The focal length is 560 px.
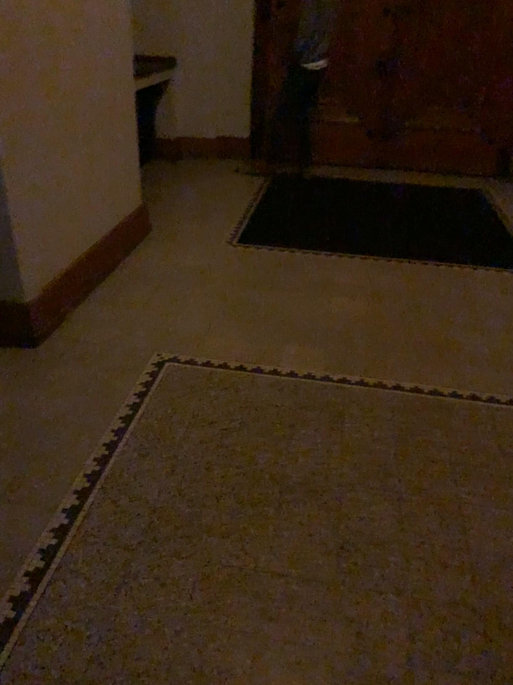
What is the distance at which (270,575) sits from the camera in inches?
64.8

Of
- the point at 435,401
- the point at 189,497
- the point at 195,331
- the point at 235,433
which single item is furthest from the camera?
the point at 195,331

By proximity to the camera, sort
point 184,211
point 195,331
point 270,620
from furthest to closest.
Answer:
point 184,211 > point 195,331 > point 270,620

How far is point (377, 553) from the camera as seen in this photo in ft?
5.67

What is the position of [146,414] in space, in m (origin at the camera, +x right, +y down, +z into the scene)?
(-0.44, 0.32, 2.27)

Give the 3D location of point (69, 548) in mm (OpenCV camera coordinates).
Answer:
(-557, 638, 1691)

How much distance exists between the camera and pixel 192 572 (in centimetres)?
164

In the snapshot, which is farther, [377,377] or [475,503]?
[377,377]

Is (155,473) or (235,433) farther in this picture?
(235,433)

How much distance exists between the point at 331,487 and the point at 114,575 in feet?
2.52

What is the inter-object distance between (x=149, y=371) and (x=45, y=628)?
1.21 metres

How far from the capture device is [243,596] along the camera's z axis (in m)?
1.58

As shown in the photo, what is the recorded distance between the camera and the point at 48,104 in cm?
258

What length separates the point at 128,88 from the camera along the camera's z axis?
11.7 ft

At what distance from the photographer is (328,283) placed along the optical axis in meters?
3.45

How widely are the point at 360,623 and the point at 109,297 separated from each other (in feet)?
7.15

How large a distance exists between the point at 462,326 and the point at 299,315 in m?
0.87

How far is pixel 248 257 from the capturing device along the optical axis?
374cm

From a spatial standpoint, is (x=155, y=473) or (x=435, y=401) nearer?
(x=155, y=473)

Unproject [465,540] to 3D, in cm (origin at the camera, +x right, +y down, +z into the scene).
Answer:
(67, 65, 180)

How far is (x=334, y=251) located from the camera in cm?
390

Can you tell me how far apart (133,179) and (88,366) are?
5.72 feet

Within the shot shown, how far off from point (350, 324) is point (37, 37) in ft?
6.48
